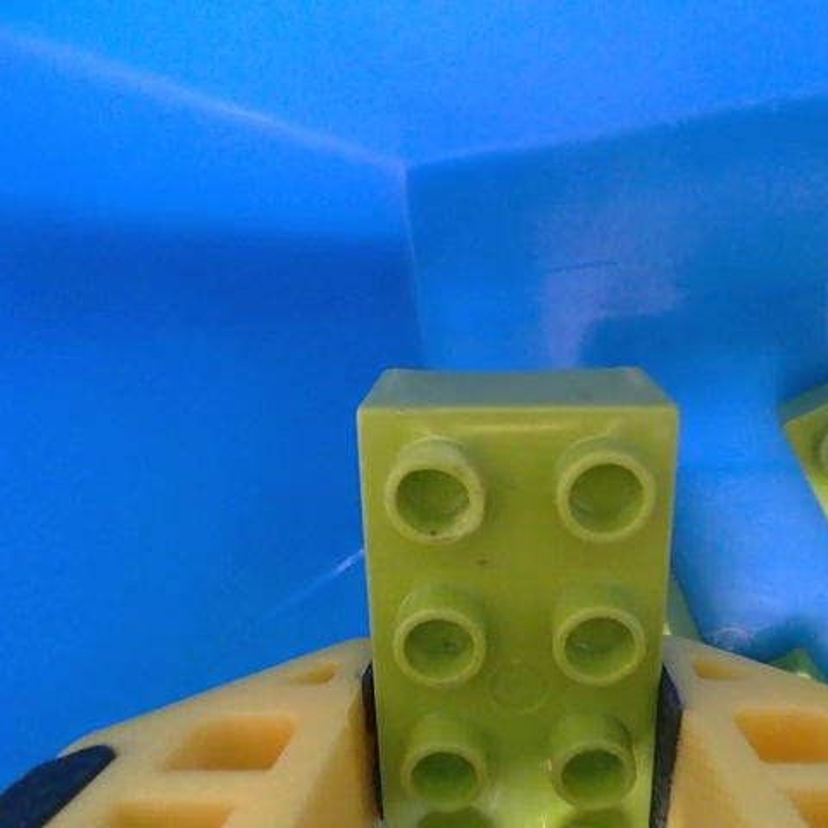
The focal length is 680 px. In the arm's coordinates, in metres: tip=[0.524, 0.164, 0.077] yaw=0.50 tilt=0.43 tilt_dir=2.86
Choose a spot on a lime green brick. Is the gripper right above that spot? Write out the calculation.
Lime green brick: at (520, 570)
Going straight down, the gripper lands at: (513, 671)
Error right in the image: about 0.006 m
Error up in the image: about 0.022 m
Image right, in the arm's axes = (cos(yaw), sin(yaw)) = (cos(0.50), sin(0.50)) = (0.878, 0.479)
Image up, in the arm's axes = (-sin(yaw), cos(yaw)) = (-0.479, 0.878)
Move = error right * image right + error up * image up = 0.006 * (0.878, 0.479) + 0.022 * (-0.479, 0.878) = (-0.005, 0.022) m
Goal = tip + move = (0.524, 0.164) + (-0.005, 0.022) = (0.519, 0.186) m
Distance to move = sqrt((-0.005)^2 + 0.022^2) = 0.023 m
Lined up (within 0.02 m)? 0.023 >= 0.02, so no
